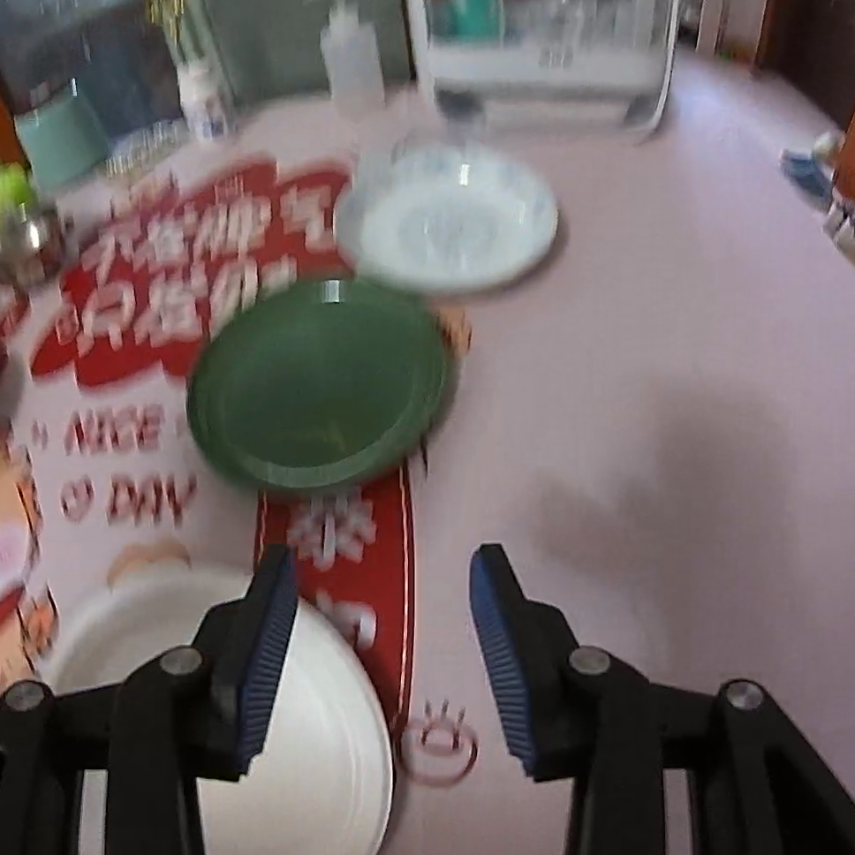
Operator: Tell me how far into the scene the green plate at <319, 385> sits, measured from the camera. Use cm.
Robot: About 36.4 centimeters.
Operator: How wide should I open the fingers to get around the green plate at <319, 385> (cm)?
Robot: About 17.8 centimeters.
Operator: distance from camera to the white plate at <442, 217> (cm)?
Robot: About 43.2 centimeters.
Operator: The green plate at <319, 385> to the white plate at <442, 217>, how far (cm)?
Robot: About 18.6 centimeters.
